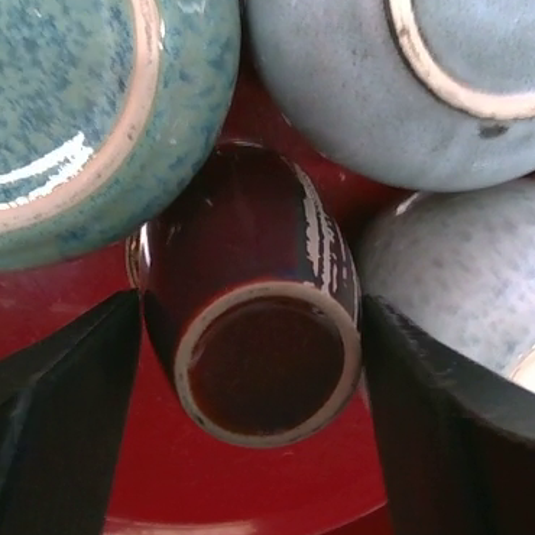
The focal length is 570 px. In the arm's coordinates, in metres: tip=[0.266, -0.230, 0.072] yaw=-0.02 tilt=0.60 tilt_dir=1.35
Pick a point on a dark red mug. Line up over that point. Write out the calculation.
Dark red mug: at (245, 271)
Going straight down, the gripper lands at: (250, 307)
Gap right in the image ≈ -0.004 m
Gap up in the image ≈ 0.023 m
Image right, in the arm's axes = (cos(yaw), sin(yaw)) = (cos(-0.02), sin(-0.02)) = (1.000, -0.020)
Image up, in the arm's axes = (-sin(yaw), cos(yaw)) = (0.020, 1.000)
Move = gap right · image right + gap up · image up = -0.004 · (1.000, -0.020) + 0.023 · (0.020, 1.000) = (-0.004, 0.023) m
New position = tip + move = (0.266, -0.230) + (-0.004, 0.023) = (0.262, -0.207) m
Distance to move = √((-0.004)² + 0.023²) = 0.023 m
Lined up already (within 0.02 m)? 0.023 ≥ 0.02, so no
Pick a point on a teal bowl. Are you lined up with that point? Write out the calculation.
Teal bowl: at (26, 22)
Going straight down, the gripper lands at: (250, 307)
Gap right in the image ≈ -0.041 m
Gap up in the image ≈ 0.068 m
Image right, in the arm's axes = (cos(yaw), sin(yaw)) = (cos(-0.02), sin(-0.02)) = (1.000, -0.020)
Image up, in the arm's axes = (-sin(yaw), cos(yaw)) = (0.020, 1.000)
Move = gap right · image right + gap up · image up = -0.041 · (1.000, -0.020) + 0.068 · (0.020, 1.000) = (-0.040, 0.069) m
New position = tip + move = (0.266, -0.230) + (-0.040, 0.069) = (0.226, -0.161) m
Distance to move = √((-0.040)² + 0.069²) = 0.080 m
Lined up (within 0.02 m)? 0.080 ≥ 0.02, so no
